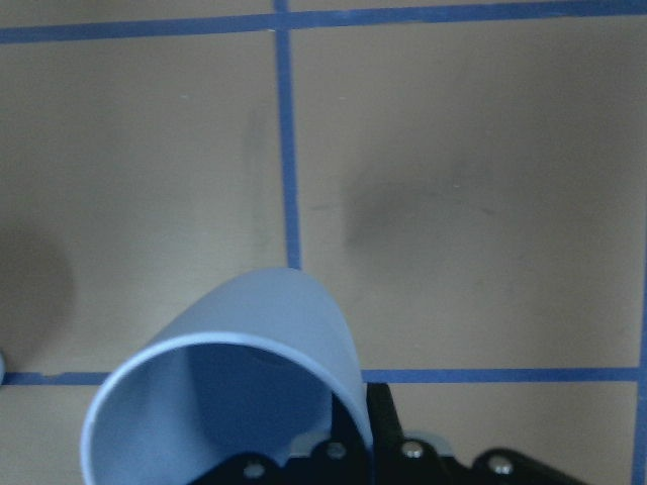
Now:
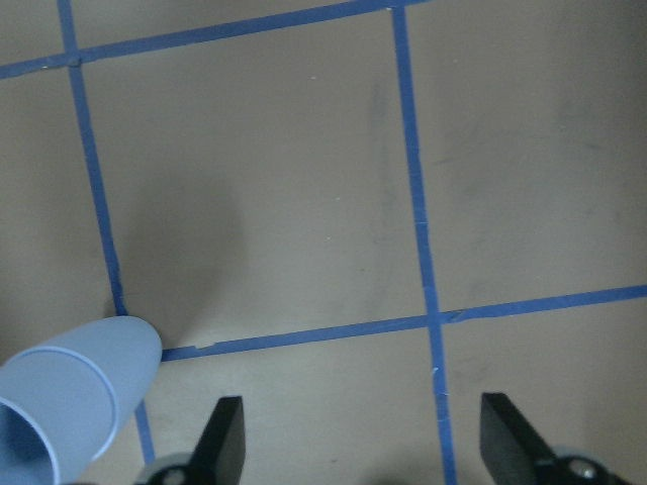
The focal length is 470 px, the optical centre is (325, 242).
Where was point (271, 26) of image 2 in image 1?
[142, 33]
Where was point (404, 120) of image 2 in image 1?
[283, 157]
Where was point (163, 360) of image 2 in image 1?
[4, 383]
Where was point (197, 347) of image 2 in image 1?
[44, 374]
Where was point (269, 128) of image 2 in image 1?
[132, 147]
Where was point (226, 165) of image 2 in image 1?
[84, 182]
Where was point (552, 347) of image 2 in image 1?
[425, 422]
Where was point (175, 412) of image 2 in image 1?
[17, 439]
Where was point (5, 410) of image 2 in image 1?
out of view
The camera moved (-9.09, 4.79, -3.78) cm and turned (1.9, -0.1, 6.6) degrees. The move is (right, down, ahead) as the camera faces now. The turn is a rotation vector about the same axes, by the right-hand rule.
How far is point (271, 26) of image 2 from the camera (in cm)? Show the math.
Same point in image 1: (142, 33)
Lens distortion: small
Without the rotation = (142, 33) rotated by (-1.9, 0.1, -6.6) degrees = (124, 73)
Shift in x = 124 - 271 = -147 px
Pixels from centre = 124 - 325 = -201 px
Depth = (focal length * move right - pixels from centre * move ahead) / shift = (470 * (-9.09) - (-201) * (-3.78)) / (-147) = (-4272.3 - 759.78) / (-147) = -5032.08 / (-147) = 34.2 cm
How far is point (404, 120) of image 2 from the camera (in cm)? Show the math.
Same point in image 1: (283, 157)
Lens distortion: small
Without the rotation = (283, 157) rotated by (-1.9, 0.1, -6.6) degrees = (275, 178)
Shift in x = 275 - 404 = -129 px
Pixels from centre = 275 - 325 = -50 px
Depth = (focal length * move right - pixels from centre * move ahead) / shift = (470 * (-9.09) - (-50) * (-3.78)) / (-129) = (-4272.3 - 189) / (-129) = -4461.3 / (-129) = 34.6 cm
